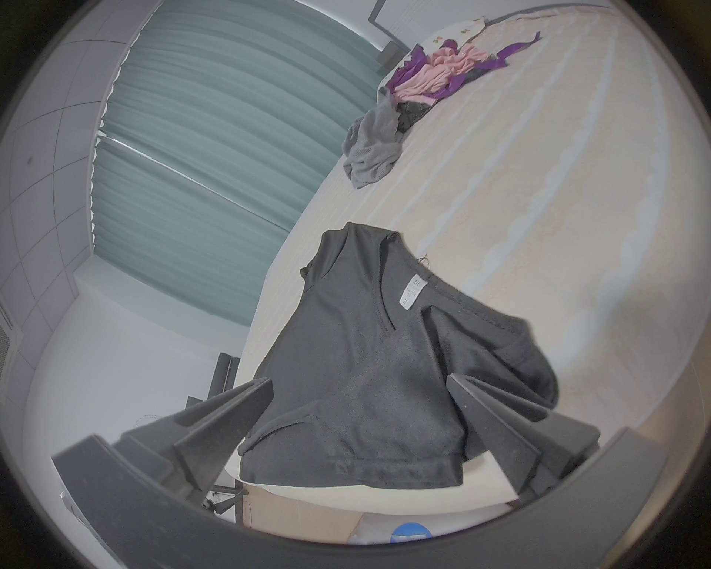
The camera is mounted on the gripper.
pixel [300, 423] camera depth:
22.3 cm
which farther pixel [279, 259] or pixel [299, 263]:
pixel [279, 259]
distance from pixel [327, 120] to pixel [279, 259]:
111.7 cm
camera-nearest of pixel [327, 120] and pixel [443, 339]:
pixel [443, 339]
